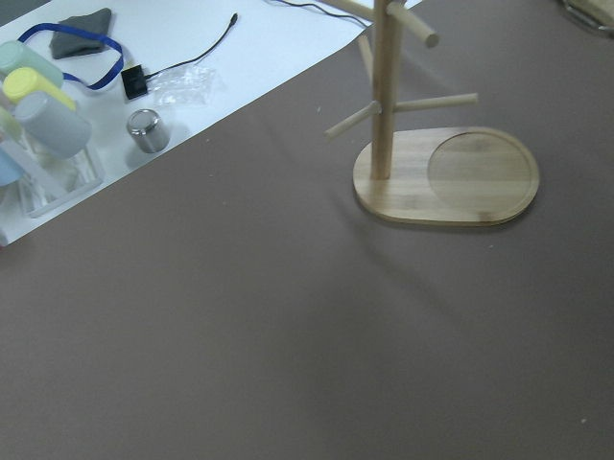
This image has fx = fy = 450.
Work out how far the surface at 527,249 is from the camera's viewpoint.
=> 498 mm
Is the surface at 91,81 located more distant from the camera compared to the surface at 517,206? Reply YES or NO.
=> YES
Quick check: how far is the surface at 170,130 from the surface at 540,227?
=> 604 mm
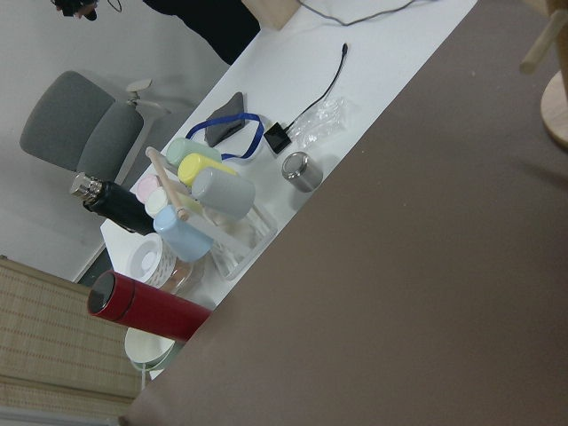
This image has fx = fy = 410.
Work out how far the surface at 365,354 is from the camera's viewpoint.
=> 420 mm
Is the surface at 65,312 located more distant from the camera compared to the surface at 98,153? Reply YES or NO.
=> NO
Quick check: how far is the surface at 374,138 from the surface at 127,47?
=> 1909 mm
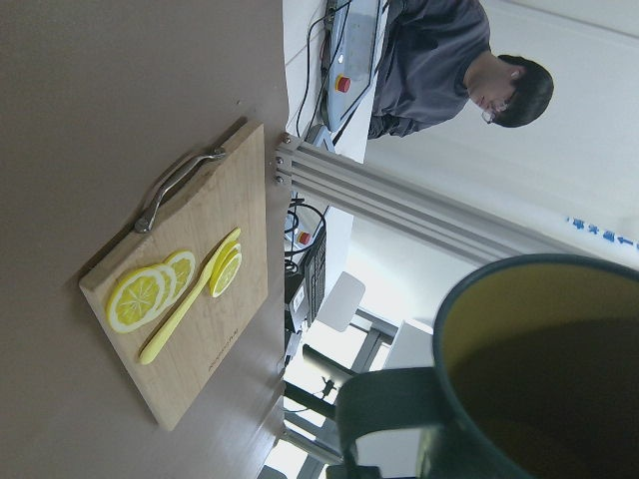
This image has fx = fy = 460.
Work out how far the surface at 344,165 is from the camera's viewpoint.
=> 547 mm
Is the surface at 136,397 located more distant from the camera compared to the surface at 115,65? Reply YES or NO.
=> YES
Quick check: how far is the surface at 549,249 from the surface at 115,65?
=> 431 mm
